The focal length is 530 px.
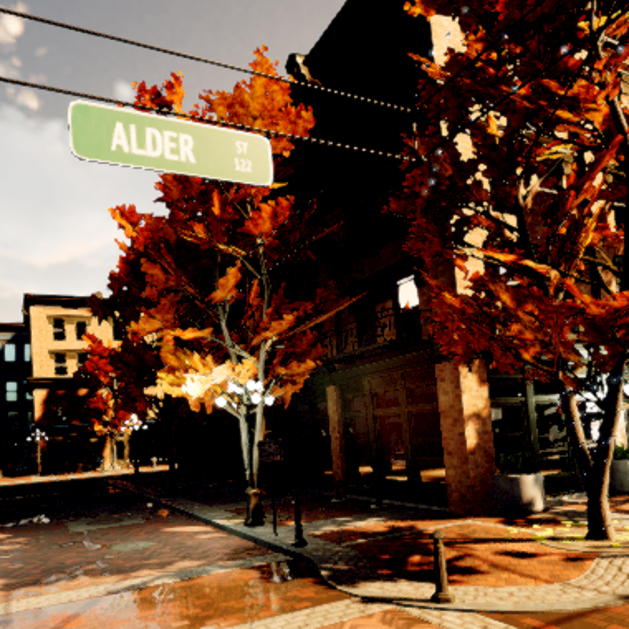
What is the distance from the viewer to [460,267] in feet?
31.0

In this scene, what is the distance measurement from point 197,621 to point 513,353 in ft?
23.2

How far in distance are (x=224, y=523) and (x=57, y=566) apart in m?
4.04

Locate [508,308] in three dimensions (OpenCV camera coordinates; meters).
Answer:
(3.26, -0.02, 9.40)

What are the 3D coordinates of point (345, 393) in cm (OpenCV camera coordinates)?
(92, 254, 1653)

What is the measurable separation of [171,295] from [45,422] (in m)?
33.7

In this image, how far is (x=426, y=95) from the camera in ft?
34.0

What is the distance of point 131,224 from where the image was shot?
19.5 metres

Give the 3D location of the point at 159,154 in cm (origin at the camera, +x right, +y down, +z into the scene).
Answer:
(-131, -130, 458)

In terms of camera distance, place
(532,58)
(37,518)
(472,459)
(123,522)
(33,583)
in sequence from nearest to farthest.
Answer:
1. (33,583)
2. (532,58)
3. (472,459)
4. (123,522)
5. (37,518)

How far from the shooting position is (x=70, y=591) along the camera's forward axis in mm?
7616

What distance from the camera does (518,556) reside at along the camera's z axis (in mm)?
8087

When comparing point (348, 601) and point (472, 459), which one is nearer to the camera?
point (348, 601)

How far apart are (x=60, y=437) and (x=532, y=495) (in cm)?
4079

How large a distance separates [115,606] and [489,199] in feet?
29.8

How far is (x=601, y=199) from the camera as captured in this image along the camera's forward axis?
14583 millimetres

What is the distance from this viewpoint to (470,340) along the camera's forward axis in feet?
29.8

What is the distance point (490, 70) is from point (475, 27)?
145 centimetres

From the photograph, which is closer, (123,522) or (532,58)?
(532,58)

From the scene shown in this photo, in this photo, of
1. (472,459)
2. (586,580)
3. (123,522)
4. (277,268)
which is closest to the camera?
(586,580)

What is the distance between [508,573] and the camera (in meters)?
7.48

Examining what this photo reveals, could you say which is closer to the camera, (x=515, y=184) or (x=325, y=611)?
(x=325, y=611)

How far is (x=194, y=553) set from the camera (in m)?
9.87
